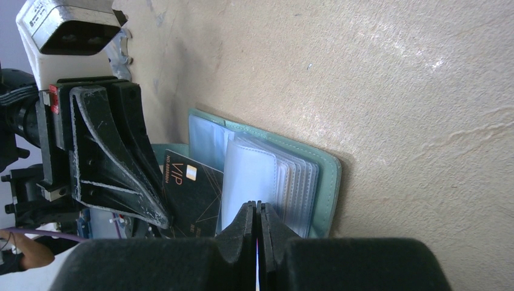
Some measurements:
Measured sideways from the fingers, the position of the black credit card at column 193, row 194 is 5.0 cm left.
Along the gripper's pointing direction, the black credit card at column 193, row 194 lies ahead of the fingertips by 4.4 cm.
